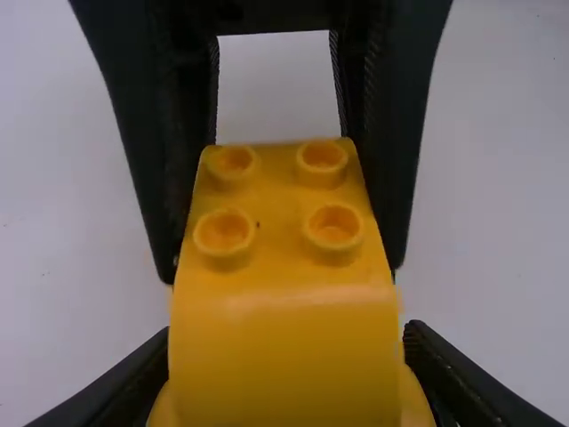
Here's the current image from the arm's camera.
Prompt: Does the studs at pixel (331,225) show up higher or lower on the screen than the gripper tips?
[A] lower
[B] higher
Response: [B]

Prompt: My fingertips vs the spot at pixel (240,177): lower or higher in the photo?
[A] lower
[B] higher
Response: [A]

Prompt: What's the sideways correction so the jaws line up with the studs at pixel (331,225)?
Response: 0.2 in right

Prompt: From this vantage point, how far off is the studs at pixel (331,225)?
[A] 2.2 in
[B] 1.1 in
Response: [A]

